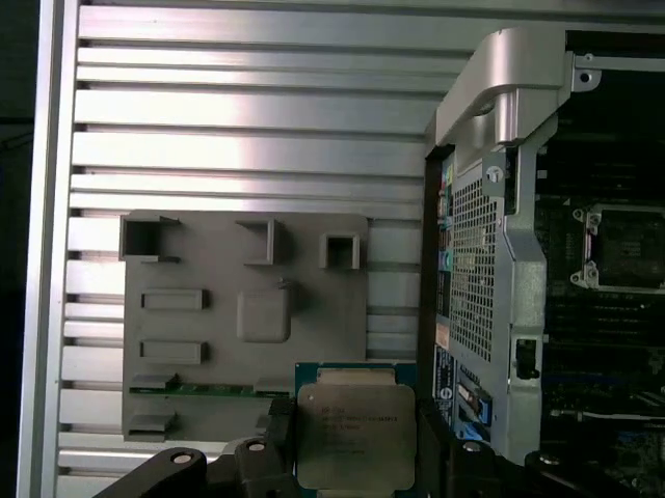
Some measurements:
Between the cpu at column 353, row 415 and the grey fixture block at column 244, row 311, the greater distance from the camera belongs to the grey fixture block.
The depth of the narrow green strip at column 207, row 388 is 14.2 in.
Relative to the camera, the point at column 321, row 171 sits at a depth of 14.9 in.
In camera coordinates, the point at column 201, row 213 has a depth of 14.7 in.
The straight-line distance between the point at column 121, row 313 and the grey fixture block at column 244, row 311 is 8.2 in.
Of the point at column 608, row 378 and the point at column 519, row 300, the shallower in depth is the point at column 519, row 300.
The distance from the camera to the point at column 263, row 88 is 15.0 in.
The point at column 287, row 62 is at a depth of 14.9 in.
